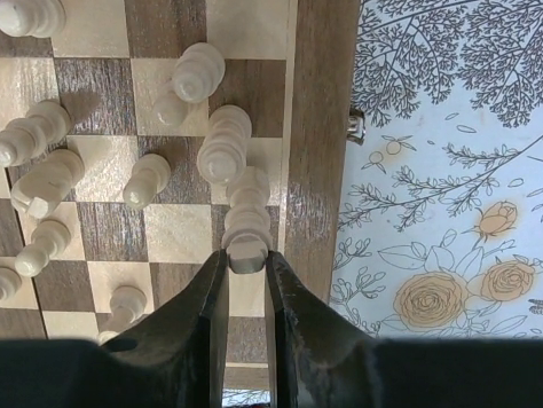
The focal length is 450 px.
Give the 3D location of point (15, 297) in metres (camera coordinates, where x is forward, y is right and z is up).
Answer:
(0.216, -0.128, -0.047)

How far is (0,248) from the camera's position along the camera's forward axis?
204mm

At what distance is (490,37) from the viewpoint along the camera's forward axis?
0.628ft

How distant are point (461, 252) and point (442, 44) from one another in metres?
0.106

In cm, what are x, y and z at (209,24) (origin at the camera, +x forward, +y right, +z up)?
(16.4, -2.3, 6.6)

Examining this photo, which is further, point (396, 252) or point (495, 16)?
point (396, 252)

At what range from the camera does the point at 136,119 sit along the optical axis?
17.9 centimetres

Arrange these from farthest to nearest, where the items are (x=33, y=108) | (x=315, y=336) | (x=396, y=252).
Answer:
(x=396, y=252), (x=33, y=108), (x=315, y=336)

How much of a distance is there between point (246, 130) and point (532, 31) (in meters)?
0.127

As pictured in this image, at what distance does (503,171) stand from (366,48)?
0.090 meters

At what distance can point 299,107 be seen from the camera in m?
0.178

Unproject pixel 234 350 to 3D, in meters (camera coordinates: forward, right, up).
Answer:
(0.232, -0.020, -0.076)

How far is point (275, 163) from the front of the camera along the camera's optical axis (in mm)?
188

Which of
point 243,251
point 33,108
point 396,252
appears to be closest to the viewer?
point 243,251

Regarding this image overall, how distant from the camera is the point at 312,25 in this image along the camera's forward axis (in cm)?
16.5

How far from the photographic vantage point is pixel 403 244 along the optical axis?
0.770 feet

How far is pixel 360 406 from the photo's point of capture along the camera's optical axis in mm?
34

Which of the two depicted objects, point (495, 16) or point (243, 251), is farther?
point (495, 16)

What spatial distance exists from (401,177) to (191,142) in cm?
10.2

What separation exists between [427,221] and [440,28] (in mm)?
92

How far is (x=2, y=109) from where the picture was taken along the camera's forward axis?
17.6 centimetres

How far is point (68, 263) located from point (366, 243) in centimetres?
14.8

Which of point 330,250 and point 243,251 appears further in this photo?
point 330,250
